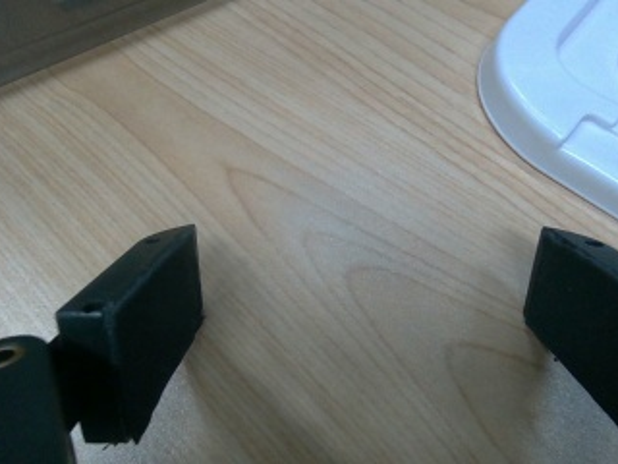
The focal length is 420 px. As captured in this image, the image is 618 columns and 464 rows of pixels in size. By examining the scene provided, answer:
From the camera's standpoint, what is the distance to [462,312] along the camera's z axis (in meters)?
0.10

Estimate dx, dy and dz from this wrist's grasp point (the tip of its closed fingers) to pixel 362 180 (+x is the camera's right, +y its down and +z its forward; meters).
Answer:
(0.003, -0.021, 0.007)

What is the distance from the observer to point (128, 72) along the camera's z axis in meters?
0.14

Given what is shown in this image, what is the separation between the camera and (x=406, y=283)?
0.10m

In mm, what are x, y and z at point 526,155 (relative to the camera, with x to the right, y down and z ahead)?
(64, -22, 121)

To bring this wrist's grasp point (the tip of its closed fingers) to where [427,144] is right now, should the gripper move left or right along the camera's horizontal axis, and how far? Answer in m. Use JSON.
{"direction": "right", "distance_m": 0.023}

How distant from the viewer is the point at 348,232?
0.11 meters

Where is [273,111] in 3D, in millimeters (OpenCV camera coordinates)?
(-11, -38, 132)

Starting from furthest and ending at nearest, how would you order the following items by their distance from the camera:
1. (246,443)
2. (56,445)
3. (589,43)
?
(589,43)
(246,443)
(56,445)

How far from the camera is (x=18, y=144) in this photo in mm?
129

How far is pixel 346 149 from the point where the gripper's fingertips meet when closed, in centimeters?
3.3

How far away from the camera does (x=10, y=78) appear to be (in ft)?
0.47

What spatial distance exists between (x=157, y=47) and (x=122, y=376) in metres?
0.12

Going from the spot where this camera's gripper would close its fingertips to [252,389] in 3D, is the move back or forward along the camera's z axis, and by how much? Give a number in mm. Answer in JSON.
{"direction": "back", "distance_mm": 18}

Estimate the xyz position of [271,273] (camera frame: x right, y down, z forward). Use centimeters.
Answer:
(-0.9, 1.1, 10.7)

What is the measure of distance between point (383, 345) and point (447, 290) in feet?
0.07

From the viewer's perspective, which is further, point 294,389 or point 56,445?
point 294,389

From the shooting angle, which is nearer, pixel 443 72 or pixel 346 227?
pixel 346 227

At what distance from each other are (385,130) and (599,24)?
0.08 m

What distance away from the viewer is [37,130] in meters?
0.13

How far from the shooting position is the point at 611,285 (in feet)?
0.22

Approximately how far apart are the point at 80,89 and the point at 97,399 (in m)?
0.11

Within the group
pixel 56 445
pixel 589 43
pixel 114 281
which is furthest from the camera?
pixel 589 43

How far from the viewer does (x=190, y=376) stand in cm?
9.6

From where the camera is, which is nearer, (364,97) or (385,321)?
(385,321)

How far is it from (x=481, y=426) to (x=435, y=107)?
0.301 feet

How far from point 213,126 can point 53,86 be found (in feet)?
0.19
